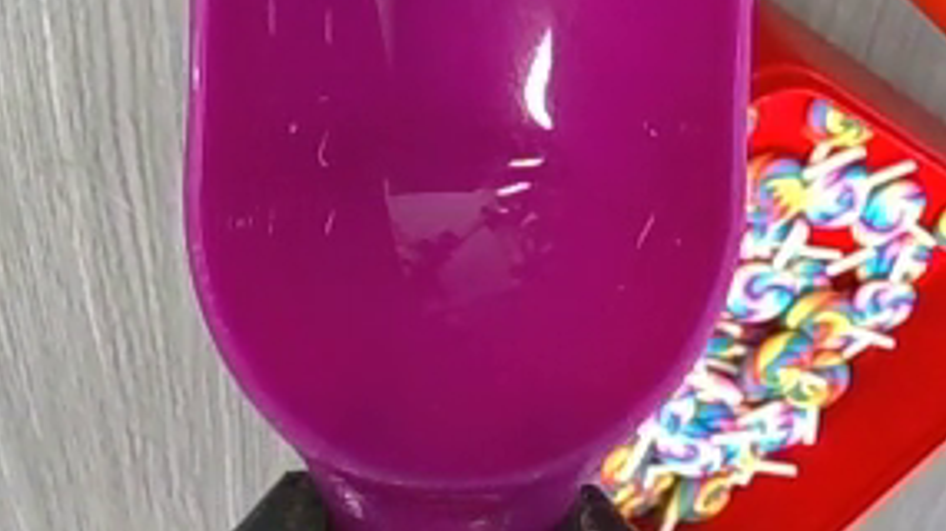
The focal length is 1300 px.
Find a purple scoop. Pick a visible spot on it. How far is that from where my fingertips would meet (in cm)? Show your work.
Where the fingertips would meet: pixel (448, 495), depth ~ 14.9 cm
Purple scoop: pixel (469, 41), depth ~ 14.5 cm
Ahead = object depth - fingertip depth = 14.5 - 14.9 = -0.4 cm
Right of the fingertips ~ 0.2 cm
Down from the fingertips ~ -5.1 cm
Straight-line distance = sqrt(ahead**2 + right**2 + down**2) = sqrt((-0.4)**2 + 0.2**2 + (-5.1)**2) = 5.1 cm
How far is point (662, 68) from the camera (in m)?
0.14
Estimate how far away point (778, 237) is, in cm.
42.6
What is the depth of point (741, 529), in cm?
49.9
